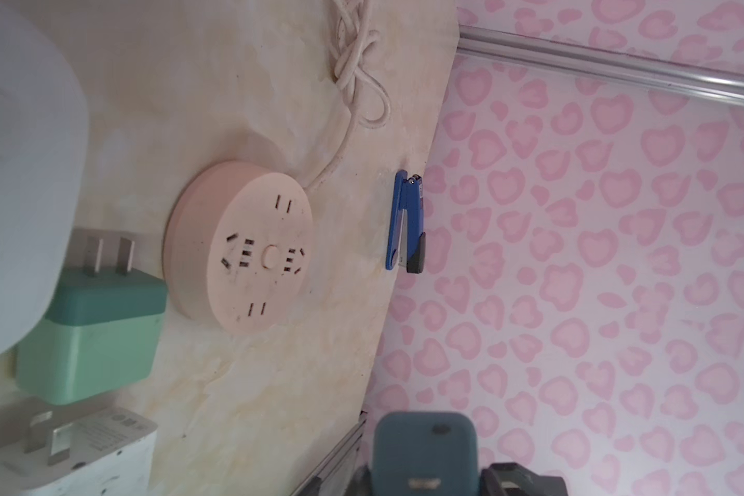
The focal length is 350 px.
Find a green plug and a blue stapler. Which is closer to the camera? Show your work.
Green plug: at (88, 351), depth: about 13.9 cm
Blue stapler: at (406, 235), depth: about 55.1 cm
Depths: 13.9 < 55.1
Closer: green plug
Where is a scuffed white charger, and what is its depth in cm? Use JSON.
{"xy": [59, 490], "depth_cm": 13.7}
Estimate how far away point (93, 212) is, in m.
0.149
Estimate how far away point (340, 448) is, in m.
0.613
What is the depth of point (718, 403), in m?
0.634
